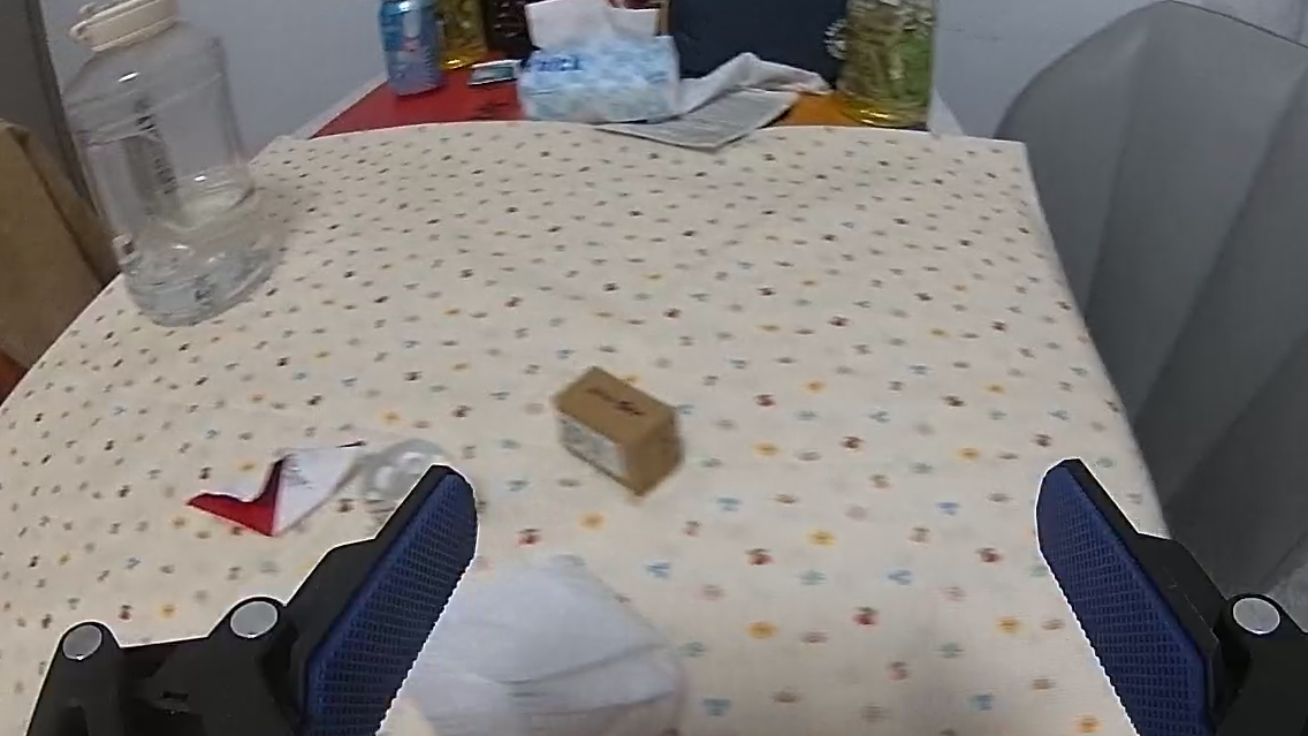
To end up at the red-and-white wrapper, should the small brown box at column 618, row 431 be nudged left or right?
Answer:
Left.
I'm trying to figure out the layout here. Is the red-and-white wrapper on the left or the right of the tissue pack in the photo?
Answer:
Left.
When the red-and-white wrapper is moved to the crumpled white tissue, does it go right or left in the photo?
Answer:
Right.
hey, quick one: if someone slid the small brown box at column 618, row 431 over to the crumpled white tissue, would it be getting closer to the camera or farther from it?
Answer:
Closer.
